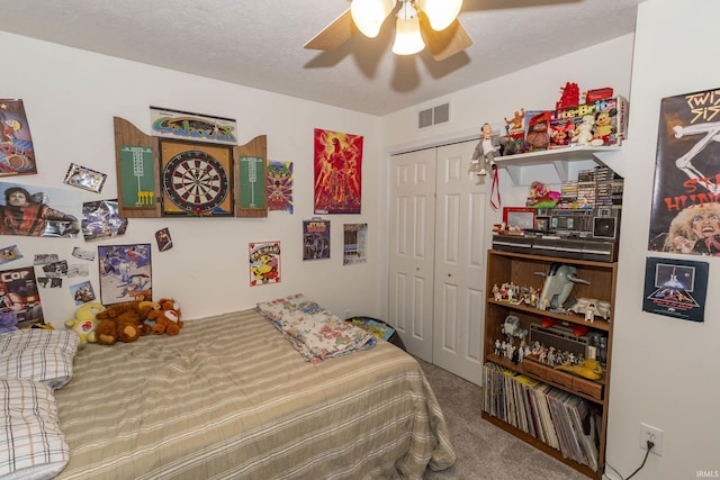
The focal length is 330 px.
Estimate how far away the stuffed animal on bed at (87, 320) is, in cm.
205.5
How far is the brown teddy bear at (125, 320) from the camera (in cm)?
210.2
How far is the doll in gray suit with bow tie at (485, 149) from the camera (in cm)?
222.7
